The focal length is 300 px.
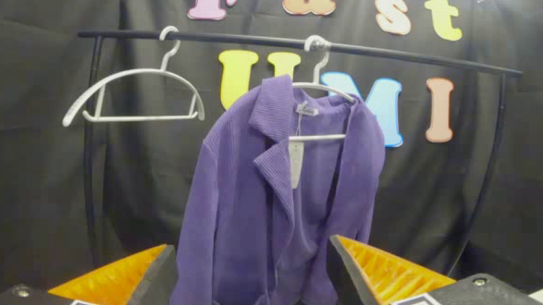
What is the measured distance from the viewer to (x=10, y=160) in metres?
0.689

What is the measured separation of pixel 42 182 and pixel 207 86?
0.786 metres

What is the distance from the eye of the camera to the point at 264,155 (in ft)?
1.359

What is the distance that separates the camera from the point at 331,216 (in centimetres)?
59.6

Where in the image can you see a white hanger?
(318, 139)

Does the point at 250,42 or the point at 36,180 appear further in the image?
the point at 36,180

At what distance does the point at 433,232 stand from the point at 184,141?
4.042ft

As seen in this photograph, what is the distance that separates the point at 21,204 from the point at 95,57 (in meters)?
0.706

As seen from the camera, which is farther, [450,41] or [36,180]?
[450,41]

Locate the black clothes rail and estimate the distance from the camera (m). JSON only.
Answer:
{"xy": [297, 44], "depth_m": 0.487}

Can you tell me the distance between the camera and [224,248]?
42.4cm

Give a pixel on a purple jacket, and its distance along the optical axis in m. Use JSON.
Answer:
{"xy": [277, 212], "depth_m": 0.433}

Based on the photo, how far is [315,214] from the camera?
594mm

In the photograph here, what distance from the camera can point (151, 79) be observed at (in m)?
1.098

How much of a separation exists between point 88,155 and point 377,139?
0.622 meters

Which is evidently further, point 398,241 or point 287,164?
point 398,241

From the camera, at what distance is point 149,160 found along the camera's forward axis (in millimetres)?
1137

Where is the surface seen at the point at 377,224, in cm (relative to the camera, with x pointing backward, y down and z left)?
(-115.6, 35.5, -44.4)

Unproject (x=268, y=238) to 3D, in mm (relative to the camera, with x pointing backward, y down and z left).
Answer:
(-451, 157, 2)

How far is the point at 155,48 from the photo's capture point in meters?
1.092
